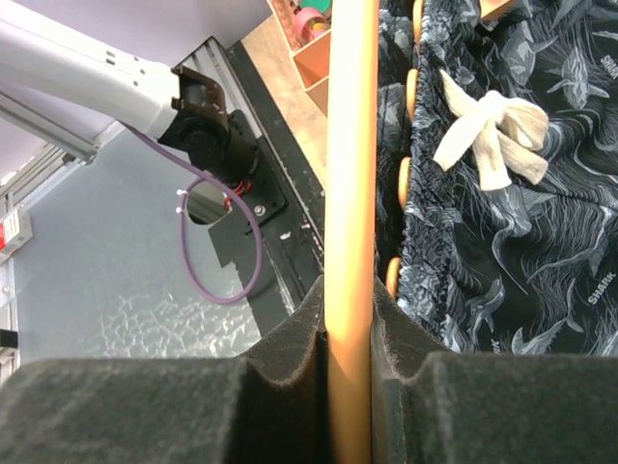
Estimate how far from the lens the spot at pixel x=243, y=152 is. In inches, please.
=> 21.5 in
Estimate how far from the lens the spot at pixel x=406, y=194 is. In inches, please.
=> 7.1 in
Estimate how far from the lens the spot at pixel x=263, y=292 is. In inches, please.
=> 19.8 in
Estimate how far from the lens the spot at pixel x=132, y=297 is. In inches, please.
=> 24.0 in
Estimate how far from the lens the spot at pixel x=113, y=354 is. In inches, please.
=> 23.2 in
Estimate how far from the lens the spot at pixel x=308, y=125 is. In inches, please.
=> 22.6 in
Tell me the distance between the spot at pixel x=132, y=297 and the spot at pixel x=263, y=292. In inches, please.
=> 8.6 in
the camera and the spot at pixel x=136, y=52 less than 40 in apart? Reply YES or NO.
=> YES
